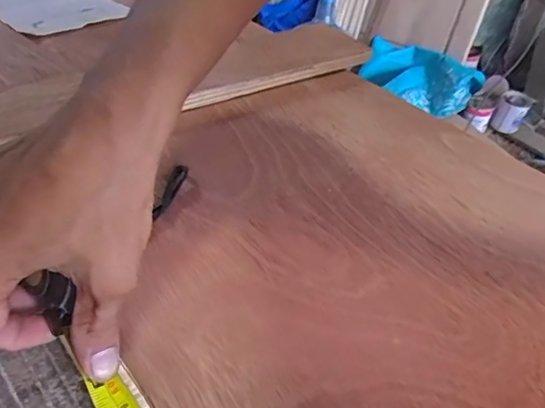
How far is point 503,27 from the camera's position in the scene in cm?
223.2

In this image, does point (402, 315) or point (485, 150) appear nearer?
point (402, 315)

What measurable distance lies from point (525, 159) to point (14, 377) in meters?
2.167

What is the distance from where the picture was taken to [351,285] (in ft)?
1.084

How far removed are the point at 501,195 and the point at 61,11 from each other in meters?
0.561

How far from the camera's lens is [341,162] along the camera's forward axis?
438mm

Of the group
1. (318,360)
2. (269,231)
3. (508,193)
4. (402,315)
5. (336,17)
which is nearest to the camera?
(318,360)

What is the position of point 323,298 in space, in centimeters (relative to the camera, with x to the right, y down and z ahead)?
(3.2, 6.0, 31.9)

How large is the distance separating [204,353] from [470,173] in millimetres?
301

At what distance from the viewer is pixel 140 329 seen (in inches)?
11.01

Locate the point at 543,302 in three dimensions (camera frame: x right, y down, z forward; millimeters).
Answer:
(180, 66, 345)

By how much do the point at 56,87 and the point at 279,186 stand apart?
229 millimetres

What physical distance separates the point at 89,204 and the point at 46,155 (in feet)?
0.100

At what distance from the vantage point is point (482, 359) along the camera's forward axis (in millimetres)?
303

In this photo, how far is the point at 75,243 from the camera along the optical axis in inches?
8.46

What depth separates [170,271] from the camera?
318mm

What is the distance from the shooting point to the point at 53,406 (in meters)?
0.283

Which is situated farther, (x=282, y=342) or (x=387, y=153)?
(x=387, y=153)

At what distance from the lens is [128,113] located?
0.707 ft

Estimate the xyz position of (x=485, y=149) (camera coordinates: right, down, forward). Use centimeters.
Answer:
(20.3, -5.3, 49.0)

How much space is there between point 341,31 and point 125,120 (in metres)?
1.874

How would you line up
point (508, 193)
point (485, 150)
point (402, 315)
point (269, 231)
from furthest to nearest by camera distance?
1. point (485, 150)
2. point (508, 193)
3. point (269, 231)
4. point (402, 315)

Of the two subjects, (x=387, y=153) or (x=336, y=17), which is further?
(x=336, y=17)
